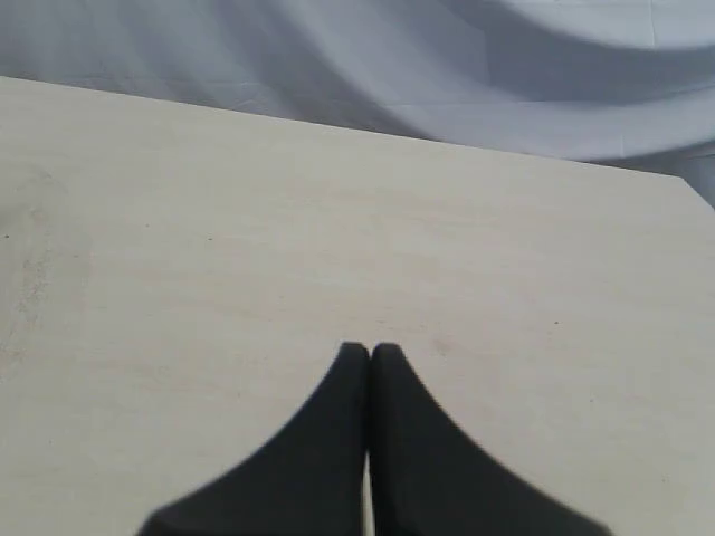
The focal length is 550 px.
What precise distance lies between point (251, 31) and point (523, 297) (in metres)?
0.646

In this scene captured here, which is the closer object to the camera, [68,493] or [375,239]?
[68,493]

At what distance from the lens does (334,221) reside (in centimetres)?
48.3

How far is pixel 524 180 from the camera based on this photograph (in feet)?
1.983

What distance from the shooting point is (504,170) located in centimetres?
61.8

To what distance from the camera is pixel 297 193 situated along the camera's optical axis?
512 mm

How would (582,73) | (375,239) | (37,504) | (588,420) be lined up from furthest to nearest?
1. (582,73)
2. (375,239)
3. (588,420)
4. (37,504)

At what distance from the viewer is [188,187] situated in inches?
19.38

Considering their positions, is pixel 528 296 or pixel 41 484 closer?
pixel 41 484

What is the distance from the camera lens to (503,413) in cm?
33.9

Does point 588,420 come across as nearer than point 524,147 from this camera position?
Yes

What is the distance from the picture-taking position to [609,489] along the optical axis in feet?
1.003

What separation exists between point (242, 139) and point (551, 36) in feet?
1.901

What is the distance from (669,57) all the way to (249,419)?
0.960 meters

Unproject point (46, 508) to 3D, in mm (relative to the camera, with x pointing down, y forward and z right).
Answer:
(119, 251, -140)

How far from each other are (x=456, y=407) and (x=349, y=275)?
134mm

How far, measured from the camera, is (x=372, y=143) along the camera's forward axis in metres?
0.623

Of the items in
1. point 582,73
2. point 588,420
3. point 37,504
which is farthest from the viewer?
point 582,73

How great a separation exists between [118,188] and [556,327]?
375mm

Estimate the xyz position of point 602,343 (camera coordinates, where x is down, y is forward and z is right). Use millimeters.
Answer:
(71, 406, 180)

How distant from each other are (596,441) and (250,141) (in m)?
0.424

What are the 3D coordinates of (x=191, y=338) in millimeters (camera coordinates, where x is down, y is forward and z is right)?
(59, 348, -104)

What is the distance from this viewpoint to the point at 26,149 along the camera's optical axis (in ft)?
1.647
